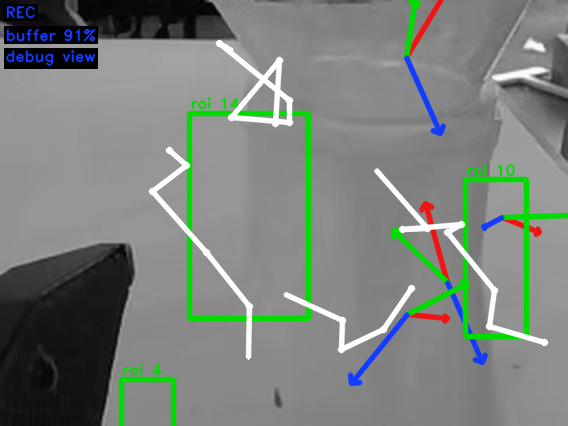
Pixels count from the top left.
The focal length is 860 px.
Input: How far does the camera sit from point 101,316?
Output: 3.6 inches
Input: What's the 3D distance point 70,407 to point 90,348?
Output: 0.3 inches
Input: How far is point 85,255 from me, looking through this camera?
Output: 3.6 inches
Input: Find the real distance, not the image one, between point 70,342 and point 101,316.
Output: 0.4 inches
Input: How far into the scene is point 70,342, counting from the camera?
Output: 3.2 inches
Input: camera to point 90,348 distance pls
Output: 3.4 inches
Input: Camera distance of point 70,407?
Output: 3.2 inches
